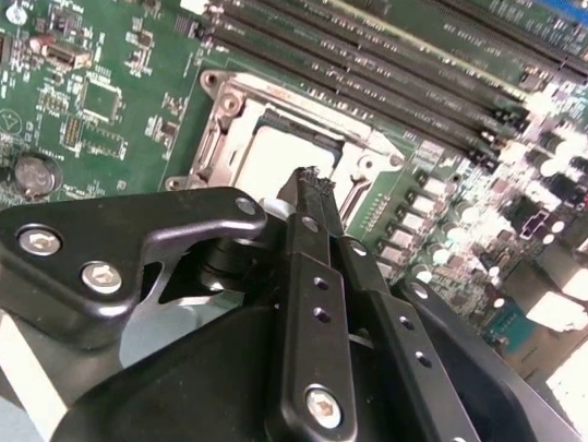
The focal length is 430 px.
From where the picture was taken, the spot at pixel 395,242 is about 22.3 centimetres away.
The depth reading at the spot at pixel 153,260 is 8.9 centimetres.
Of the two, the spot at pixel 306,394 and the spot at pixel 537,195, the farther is the spot at pixel 537,195.
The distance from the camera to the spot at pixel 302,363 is 6.9 centimetres.
